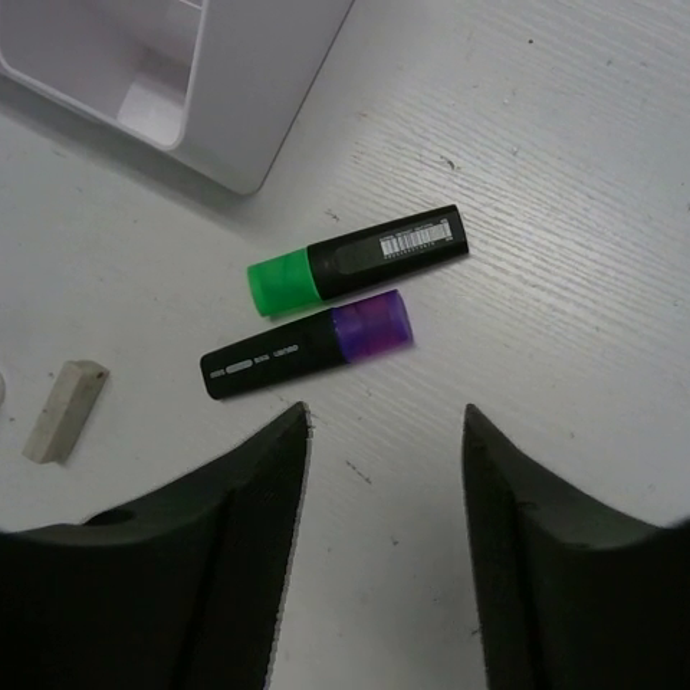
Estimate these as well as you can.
Where does the purple highlighter located at (348, 334) sit laterally compared with the fingertips? Reply in plain English. Lining my fingers up with the purple highlighter located at (348, 334) takes a sideways move of 22 mm left.
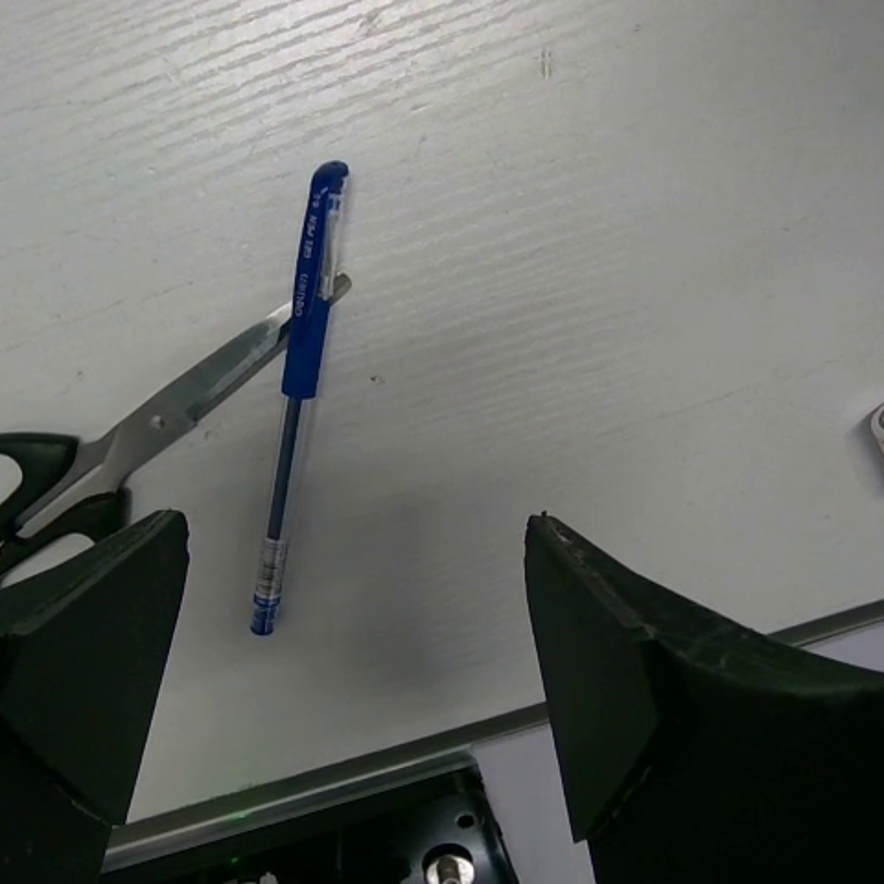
Where does the scissors sit laterally compared with the fingertips? Reply in plain English. Lining my fingers up with the scissors takes a sideways move of 91 mm left.
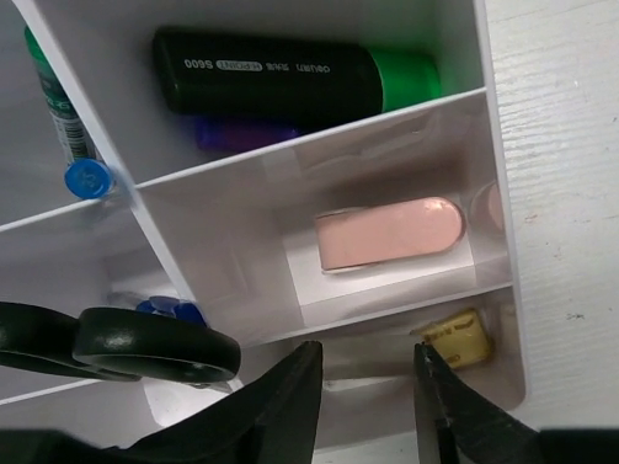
Where does the white divided tray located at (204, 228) sit laterally compared with the fingertips? Reply in plain English. Lining my fingers up with the white divided tray takes a sideways move of 53 mm left.
